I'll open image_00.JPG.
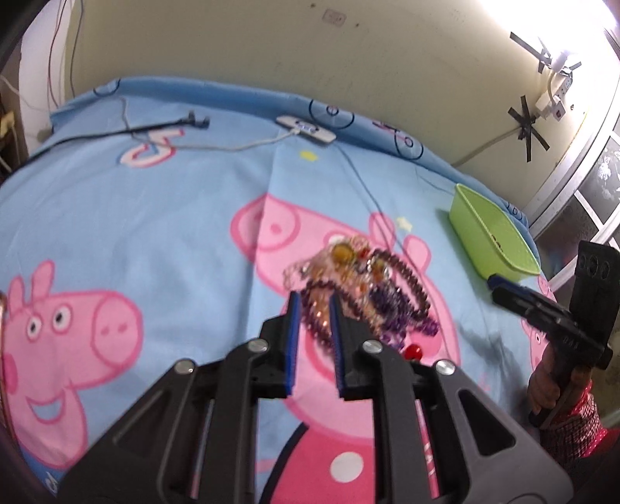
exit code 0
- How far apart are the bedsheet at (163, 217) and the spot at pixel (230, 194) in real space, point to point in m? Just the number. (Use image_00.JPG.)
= 0.068
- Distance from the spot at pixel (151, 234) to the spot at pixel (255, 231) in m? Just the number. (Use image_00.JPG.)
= 0.088
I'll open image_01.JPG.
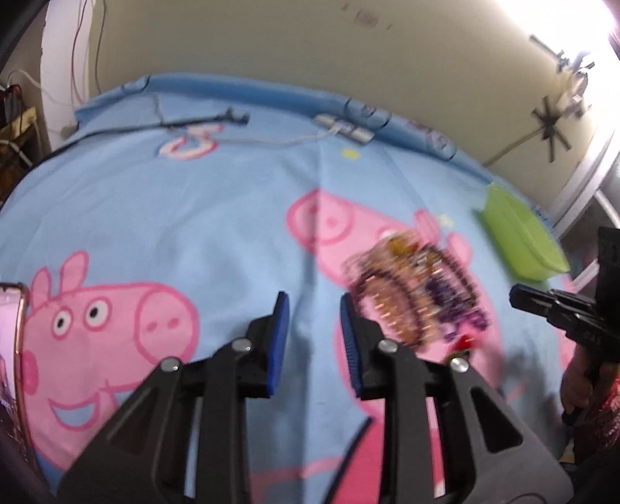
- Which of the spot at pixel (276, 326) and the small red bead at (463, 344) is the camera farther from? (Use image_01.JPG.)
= small red bead at (463, 344)
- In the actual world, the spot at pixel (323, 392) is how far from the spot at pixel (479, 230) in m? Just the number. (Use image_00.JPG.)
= 0.278
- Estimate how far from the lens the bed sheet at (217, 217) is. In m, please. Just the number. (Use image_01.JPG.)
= 0.174
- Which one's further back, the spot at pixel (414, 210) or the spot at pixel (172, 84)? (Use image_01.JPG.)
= spot at pixel (172, 84)
